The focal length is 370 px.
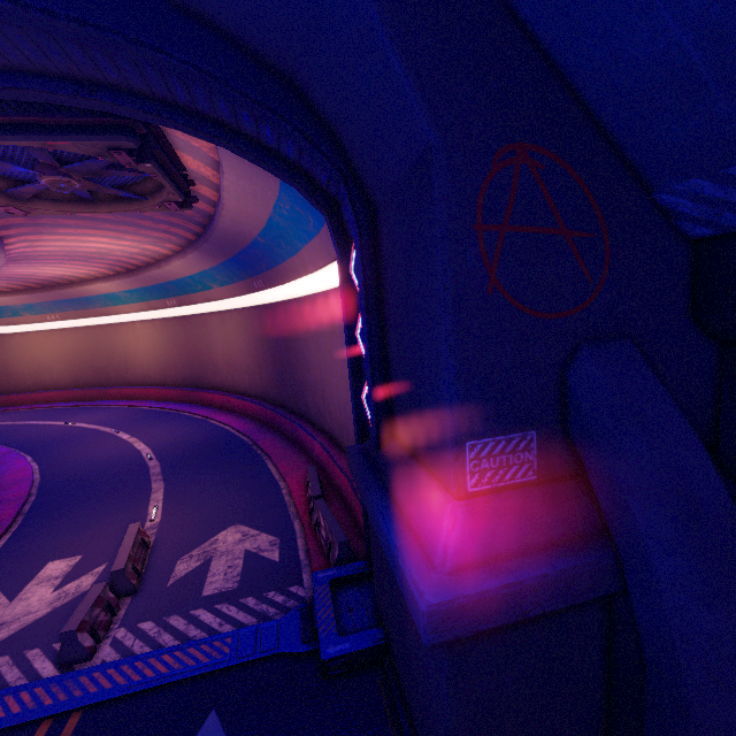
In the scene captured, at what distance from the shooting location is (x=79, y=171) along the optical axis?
9.58 m

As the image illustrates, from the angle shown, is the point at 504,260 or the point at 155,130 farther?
the point at 155,130

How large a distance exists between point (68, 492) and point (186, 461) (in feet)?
16.0

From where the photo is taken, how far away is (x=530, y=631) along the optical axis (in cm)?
414

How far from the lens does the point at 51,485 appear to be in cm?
1752

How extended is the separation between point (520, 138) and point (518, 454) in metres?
3.42

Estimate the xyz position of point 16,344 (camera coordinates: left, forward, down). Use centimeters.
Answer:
(3679, 3853, -247)

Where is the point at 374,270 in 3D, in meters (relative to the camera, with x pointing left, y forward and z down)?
(-0.11, 6.20, -1.64)

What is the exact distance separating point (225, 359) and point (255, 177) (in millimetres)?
20684

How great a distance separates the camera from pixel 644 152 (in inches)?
152

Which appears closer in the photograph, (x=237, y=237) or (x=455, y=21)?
(x=455, y=21)

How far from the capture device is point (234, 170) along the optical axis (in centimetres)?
990

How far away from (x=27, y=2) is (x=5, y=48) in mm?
1908

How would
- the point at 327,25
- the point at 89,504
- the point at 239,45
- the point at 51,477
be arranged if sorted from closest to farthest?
the point at 327,25 → the point at 239,45 → the point at 89,504 → the point at 51,477

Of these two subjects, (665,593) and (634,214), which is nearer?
(665,593)

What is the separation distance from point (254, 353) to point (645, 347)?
75.9ft

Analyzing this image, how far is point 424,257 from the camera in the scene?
13.8ft

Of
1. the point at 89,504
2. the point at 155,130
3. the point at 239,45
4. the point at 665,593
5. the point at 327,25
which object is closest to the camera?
the point at 665,593

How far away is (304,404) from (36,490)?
12.9 meters

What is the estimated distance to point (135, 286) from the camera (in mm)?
31031

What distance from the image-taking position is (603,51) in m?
3.37

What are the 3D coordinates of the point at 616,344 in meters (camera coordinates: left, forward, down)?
(-2.94, 4.34, -0.28)

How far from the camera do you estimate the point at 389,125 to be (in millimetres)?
4184
